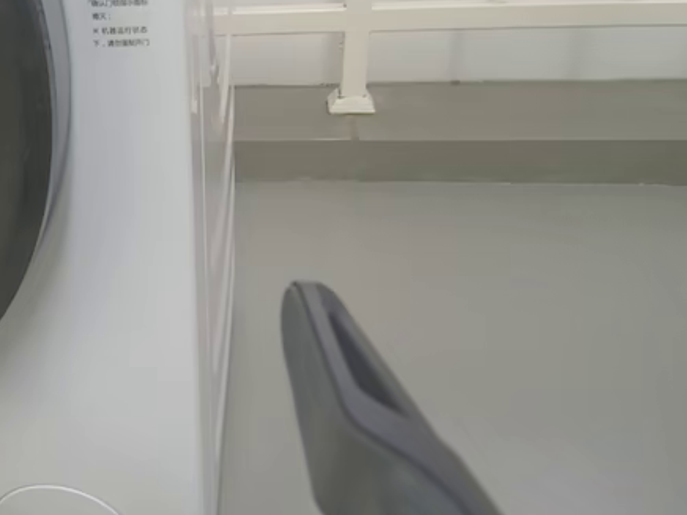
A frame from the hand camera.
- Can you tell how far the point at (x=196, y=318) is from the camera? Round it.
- About 0.5m.
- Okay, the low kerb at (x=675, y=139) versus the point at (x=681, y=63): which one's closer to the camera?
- The low kerb at (x=675, y=139).
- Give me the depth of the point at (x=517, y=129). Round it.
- About 1.3m.
